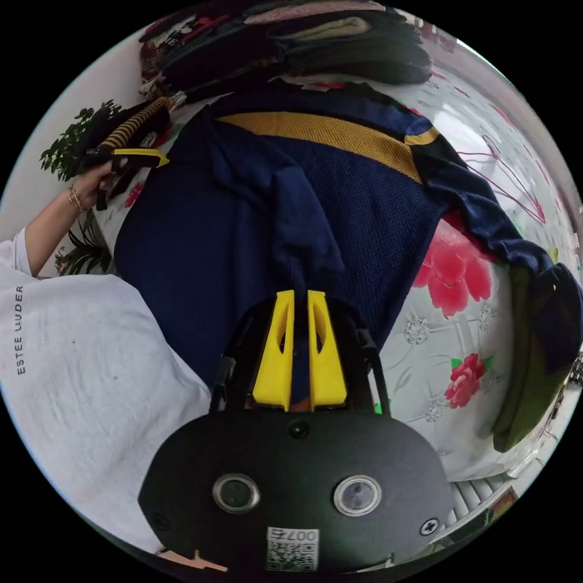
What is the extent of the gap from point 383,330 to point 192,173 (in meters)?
0.35

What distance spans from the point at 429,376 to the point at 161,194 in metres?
0.48

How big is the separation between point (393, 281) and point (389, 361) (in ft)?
0.28

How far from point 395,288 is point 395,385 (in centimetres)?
10.7

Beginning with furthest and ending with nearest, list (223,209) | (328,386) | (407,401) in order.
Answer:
(223,209) > (407,401) > (328,386)

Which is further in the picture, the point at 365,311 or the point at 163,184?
the point at 163,184

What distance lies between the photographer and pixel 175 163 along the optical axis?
21.4cm

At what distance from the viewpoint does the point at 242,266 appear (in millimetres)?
179

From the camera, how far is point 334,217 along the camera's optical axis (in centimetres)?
16.4

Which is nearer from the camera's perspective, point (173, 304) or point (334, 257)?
point (334, 257)

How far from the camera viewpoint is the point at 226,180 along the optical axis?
186 millimetres

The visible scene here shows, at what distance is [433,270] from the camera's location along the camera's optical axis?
150mm

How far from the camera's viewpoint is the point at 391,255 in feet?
0.50

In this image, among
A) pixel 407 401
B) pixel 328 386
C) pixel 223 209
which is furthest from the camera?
pixel 223 209

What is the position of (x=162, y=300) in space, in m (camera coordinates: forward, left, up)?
(0.205, 0.189, -0.004)

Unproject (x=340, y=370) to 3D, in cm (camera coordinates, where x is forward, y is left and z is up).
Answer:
(6.8, -2.1, -3.1)

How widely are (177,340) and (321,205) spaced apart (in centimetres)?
25.0

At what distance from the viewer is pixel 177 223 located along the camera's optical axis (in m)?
0.21

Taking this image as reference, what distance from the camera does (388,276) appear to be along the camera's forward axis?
6.05 inches

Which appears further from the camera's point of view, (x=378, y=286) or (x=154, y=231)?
(x=154, y=231)

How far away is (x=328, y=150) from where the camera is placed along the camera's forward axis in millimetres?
167

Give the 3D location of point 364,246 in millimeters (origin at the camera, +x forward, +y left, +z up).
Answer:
(158, -71, 51)

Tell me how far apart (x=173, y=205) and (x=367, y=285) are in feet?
0.98
